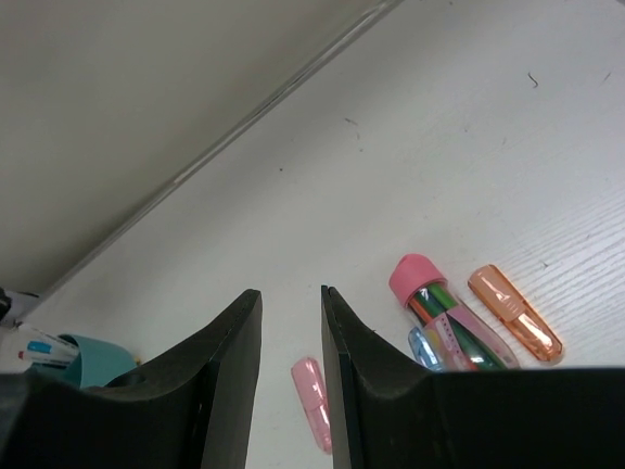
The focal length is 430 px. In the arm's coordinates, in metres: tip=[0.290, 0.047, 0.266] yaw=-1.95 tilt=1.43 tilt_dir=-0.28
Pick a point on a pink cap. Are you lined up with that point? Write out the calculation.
Pink cap: at (416, 271)
Going straight down, the gripper lands at: (489, 396)
Gap right in the image: about -0.026 m
Gap up in the image: about 0.095 m
Image right, in the arm's axes = (cos(yaw), sin(yaw)) = (cos(-1.95), sin(-1.95)) = (-0.370, -0.929)
Image up, in the arm's axes = (-sin(yaw), cos(yaw)) = (0.929, -0.370)
Move = gap right * image right + gap up * image up = -0.026 * (-0.370, -0.929) + 0.095 * (0.929, -0.370) = (0.098, -0.011) m
New position = tip + move = (0.290, 0.047) + (0.098, -0.011) = (0.388, 0.036) m
Distance to move = sqrt(0.098^2 + (-0.011)^2) = 0.099 m
Lined up (within 0.02 m)? 0.099 >= 0.02, so no
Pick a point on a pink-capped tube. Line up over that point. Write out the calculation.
Pink-capped tube: at (309, 384)
Going straight down, the gripper lands at: (489, 396)
Gap right in the image: about -0.156 m
Gap up in the image: about 0.027 m
Image right, in the arm's axes = (cos(yaw), sin(yaw)) = (cos(-1.95), sin(-1.95)) = (-0.370, -0.929)
Image up, in the arm's axes = (-sin(yaw), cos(yaw)) = (0.929, -0.370)
Move = gap right * image right + gap up * image up = -0.156 * (-0.370, -0.929) + 0.027 * (0.929, -0.370) = (0.083, 0.135) m
New position = tip + move = (0.290, 0.047) + (0.083, 0.135) = (0.373, 0.182) m
Distance to move = sqrt(0.083^2 + 0.135^2) = 0.158 m
Lined up already (within 0.02 m)? 0.158 >= 0.02, so no
